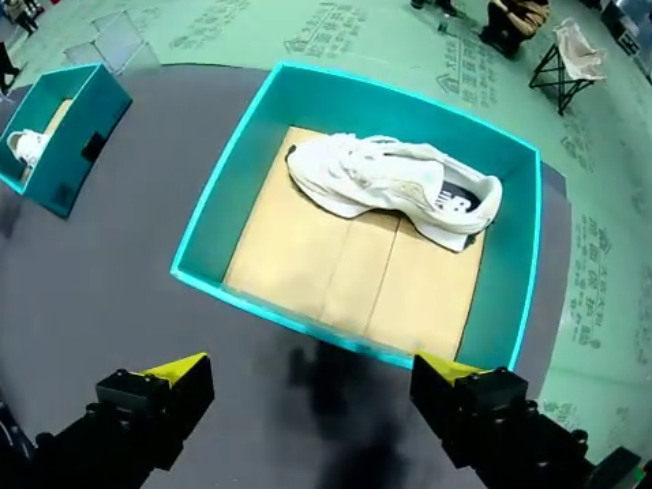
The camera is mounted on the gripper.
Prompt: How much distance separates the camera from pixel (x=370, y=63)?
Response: 1476 mm

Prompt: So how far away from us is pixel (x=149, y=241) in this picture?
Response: 412 mm

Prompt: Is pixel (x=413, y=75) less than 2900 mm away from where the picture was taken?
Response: yep

